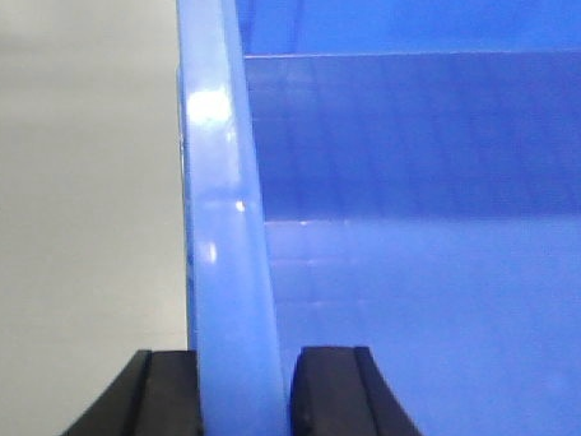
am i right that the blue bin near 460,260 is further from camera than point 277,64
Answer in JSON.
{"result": false}
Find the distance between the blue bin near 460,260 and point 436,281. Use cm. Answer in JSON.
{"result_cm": 1.8}
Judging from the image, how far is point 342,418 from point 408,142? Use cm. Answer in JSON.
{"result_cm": 26.7}
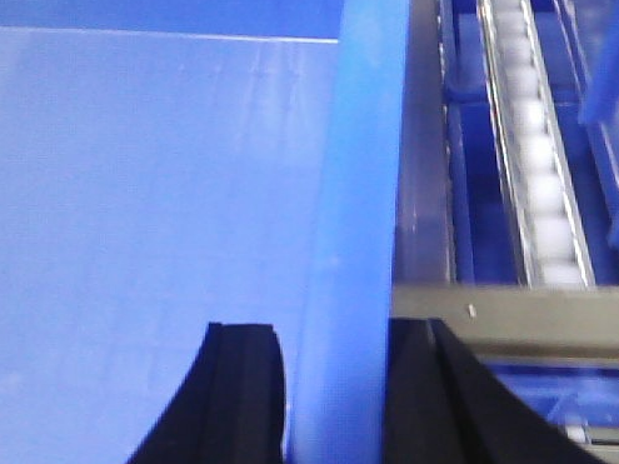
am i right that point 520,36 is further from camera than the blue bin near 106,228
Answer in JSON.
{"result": true}
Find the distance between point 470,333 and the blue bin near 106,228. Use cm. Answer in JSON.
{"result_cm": 20.4}
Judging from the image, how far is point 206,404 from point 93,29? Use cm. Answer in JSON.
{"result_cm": 31.8}
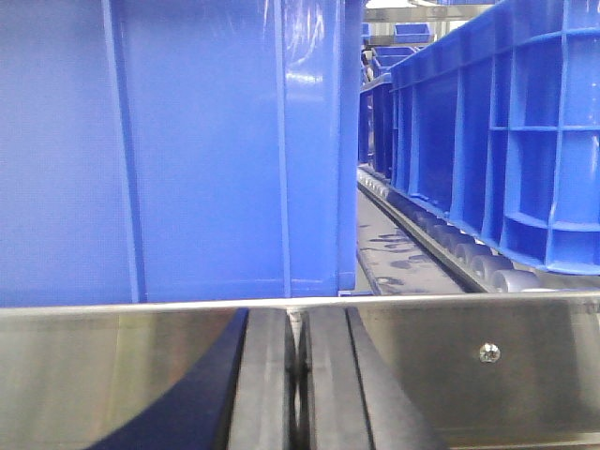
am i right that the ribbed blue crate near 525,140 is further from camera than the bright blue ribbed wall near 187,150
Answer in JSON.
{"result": true}
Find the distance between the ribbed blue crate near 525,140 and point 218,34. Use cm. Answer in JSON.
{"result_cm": 18.6}
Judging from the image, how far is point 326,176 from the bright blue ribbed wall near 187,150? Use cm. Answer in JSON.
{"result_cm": 6.8}
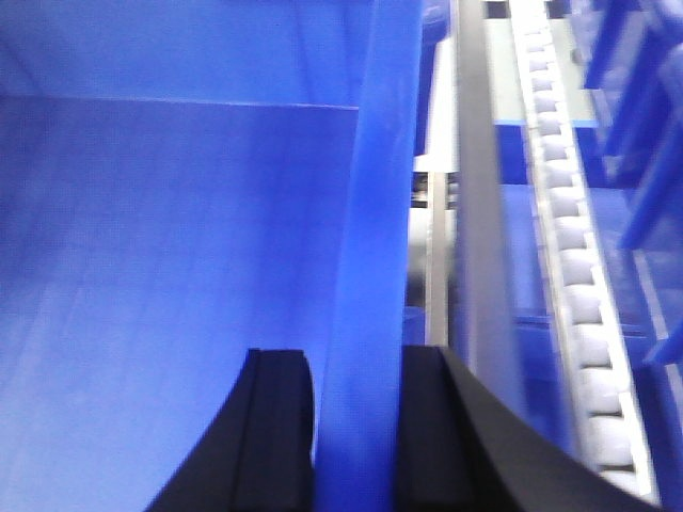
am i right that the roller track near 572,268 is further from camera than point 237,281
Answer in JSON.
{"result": true}
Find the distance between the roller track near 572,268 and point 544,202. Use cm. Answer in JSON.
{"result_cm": 7.4}
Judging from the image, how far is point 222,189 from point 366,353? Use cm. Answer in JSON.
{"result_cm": 23.6}
